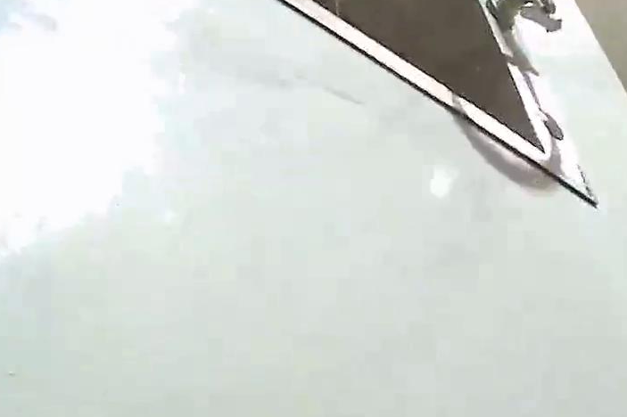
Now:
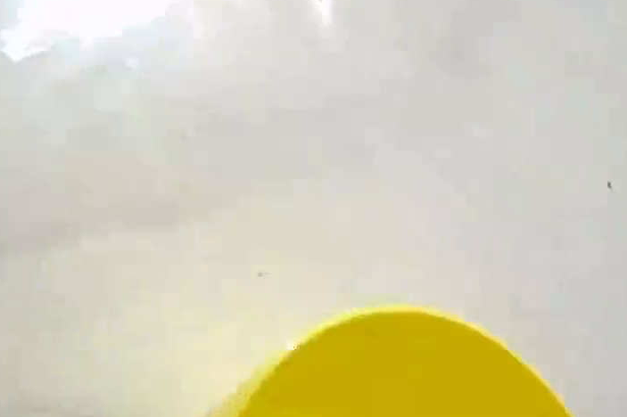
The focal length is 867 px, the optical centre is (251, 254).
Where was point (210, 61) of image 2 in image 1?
out of view
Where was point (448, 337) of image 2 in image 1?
out of view
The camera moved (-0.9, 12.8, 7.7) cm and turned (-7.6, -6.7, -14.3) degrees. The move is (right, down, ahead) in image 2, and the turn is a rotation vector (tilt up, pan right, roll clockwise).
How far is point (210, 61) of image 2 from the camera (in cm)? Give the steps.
Same point in image 1: out of view, so can't triangulate
Depth by eye ≈ 20.3 cm
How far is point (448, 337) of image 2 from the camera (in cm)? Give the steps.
Same point in image 1: out of view, so can't triangulate
Depth by eye ≈ 15.4 cm
